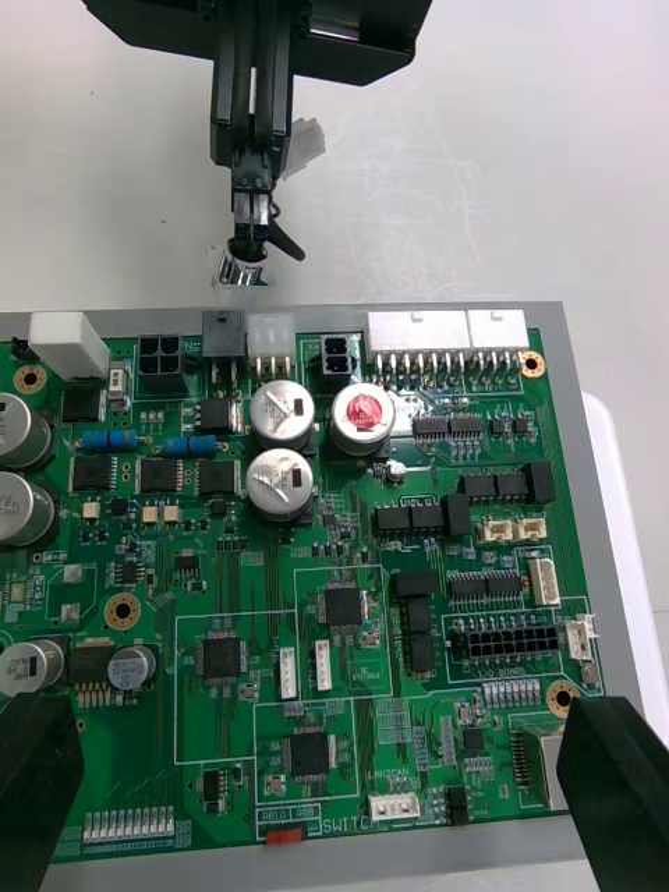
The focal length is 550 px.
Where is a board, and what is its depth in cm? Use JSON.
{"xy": [411, 666], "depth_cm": 14.3}
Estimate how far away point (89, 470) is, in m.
0.153
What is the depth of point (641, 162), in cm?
40.4
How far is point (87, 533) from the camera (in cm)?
14.9
